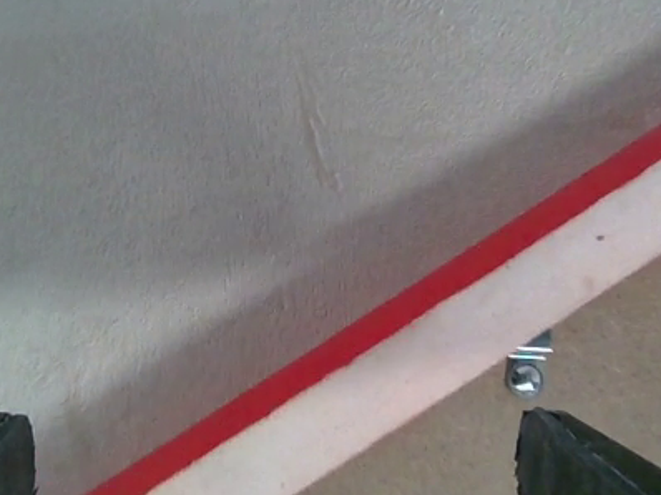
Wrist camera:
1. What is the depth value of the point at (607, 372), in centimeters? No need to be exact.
approximately 14 cm
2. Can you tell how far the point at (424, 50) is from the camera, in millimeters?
approximately 137 mm
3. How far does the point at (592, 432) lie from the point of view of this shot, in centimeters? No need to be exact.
approximately 9 cm
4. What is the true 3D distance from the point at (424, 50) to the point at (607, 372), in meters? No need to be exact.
approximately 0.08 m
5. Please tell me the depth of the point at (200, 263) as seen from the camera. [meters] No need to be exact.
approximately 0.13 m
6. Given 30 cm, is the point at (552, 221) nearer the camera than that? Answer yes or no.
yes
